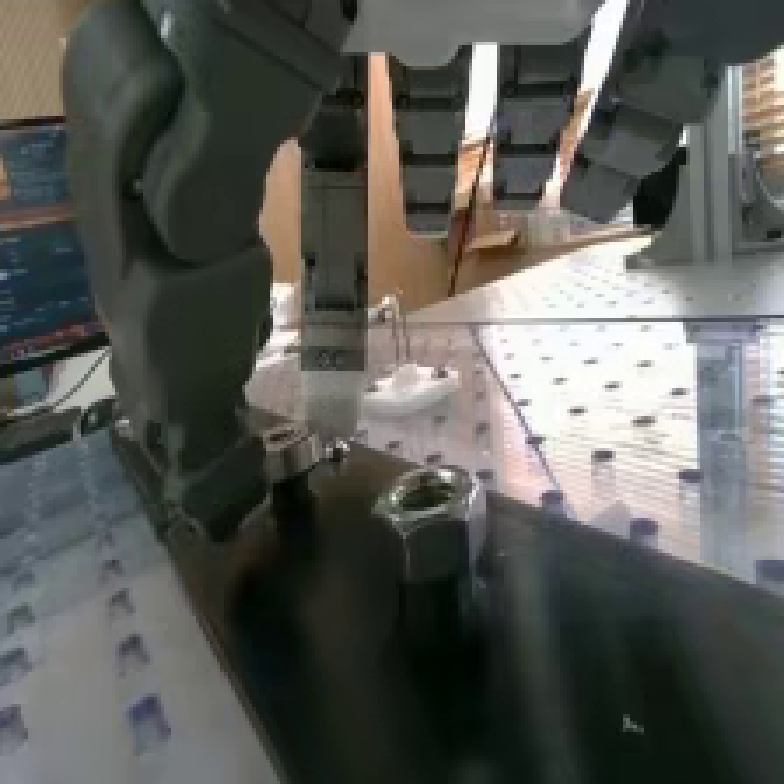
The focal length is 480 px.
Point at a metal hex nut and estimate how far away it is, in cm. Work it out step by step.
Location: (439, 516)
Edges: (424, 469), (443, 576)
Span in the image = √((443 - 424)² + (576 - 469)²) = 109 px
True span ≈ 1.9 cm
Depth = focal length × true span / span in the image = 480 × 1.9 / 109 = 8.4 cm
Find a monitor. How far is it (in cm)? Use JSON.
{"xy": [47, 313], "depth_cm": 84.8}
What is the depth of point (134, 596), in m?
0.14
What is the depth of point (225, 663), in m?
0.10
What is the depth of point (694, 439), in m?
0.14
